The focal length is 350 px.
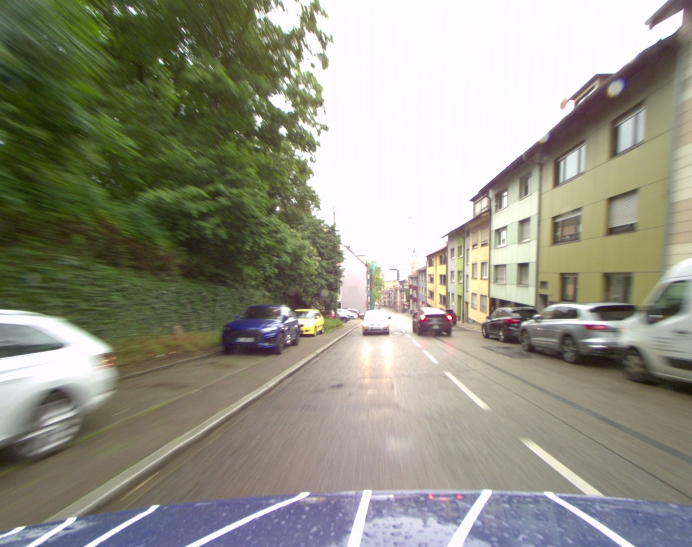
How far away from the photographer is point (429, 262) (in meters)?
64.7

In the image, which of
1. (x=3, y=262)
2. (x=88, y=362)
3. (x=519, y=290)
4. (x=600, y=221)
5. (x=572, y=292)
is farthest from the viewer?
(x=519, y=290)

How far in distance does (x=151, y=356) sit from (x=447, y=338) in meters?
13.6

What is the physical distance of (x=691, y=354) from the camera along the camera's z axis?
210 inches

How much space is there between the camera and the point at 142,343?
10174 millimetres

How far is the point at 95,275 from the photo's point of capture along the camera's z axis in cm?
889

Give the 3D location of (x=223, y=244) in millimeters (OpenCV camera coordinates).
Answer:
(-4550, -1023, 13896)

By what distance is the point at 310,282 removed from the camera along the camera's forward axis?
25314mm

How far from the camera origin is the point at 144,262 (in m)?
10.9

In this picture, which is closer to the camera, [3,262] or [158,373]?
[3,262]

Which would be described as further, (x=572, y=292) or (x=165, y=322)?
(x=572, y=292)

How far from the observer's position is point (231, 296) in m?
16.3

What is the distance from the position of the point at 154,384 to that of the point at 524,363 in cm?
977

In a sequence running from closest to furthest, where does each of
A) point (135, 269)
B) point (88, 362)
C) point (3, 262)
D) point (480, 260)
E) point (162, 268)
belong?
1. point (88, 362)
2. point (3, 262)
3. point (135, 269)
4. point (162, 268)
5. point (480, 260)

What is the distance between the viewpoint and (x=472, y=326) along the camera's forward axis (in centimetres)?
2858

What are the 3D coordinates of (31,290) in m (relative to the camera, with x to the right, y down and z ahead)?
(-6.02, 0.37, 7.24)

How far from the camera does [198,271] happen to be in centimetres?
1369

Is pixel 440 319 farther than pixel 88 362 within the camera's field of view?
Yes

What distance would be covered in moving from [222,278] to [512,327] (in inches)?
516

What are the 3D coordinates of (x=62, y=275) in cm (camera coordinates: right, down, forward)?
(-596, 10, 795)

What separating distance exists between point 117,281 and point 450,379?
8600 mm

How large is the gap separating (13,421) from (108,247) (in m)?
6.72

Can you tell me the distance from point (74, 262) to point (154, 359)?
2.83 m
